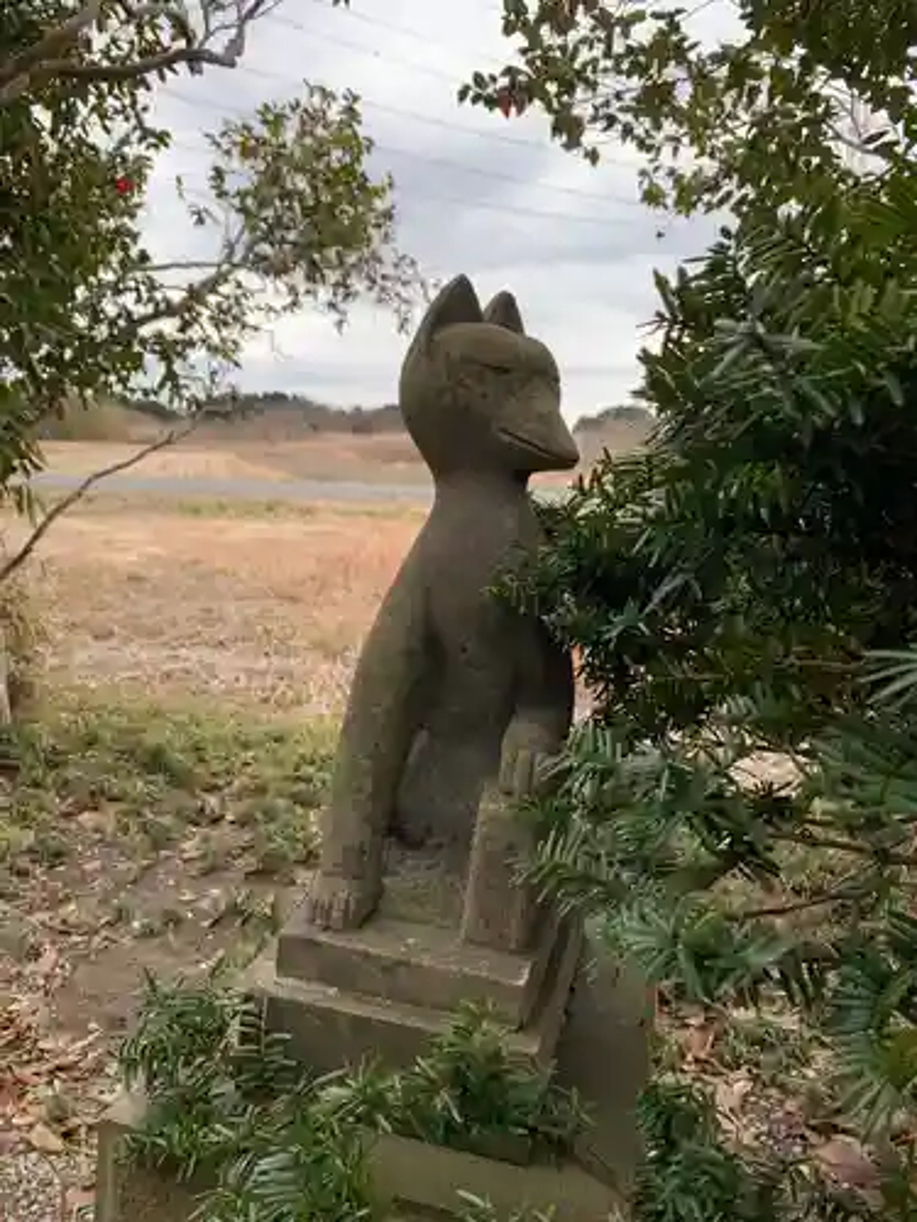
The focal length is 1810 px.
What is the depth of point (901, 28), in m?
1.646
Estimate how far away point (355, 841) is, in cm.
166.8
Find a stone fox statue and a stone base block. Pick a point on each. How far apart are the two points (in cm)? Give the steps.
Stone fox statue: at (448, 614), depth ≈ 167.6 cm
Stone base block: at (397, 1020), depth ≈ 161.0 cm
Difference in the image plane ≈ 36.4 cm
Depth difference = 167.6 − 161.0 = 6.6 cm
Straight-line distance = √(difference in the image plane² + depth difference²) = √(36.4² + 6.6²) = 37.0 cm
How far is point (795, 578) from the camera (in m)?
1.348
